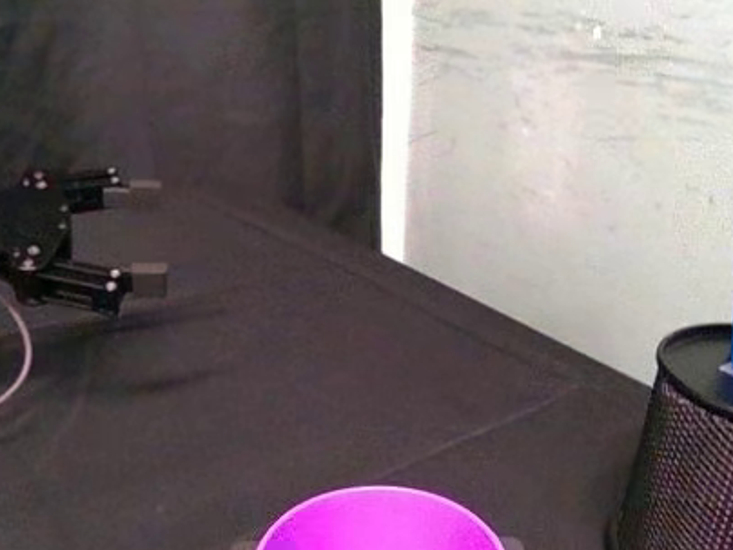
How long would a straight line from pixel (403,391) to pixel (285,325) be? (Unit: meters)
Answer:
0.123 meters
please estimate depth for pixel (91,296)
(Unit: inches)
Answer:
14.1 inches
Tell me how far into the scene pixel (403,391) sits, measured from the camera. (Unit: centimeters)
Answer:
44.8 centimeters
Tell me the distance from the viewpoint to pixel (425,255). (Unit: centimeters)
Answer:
108.6 centimeters
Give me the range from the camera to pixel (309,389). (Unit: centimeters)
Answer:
44.7 centimeters
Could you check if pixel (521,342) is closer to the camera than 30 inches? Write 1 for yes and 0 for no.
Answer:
1
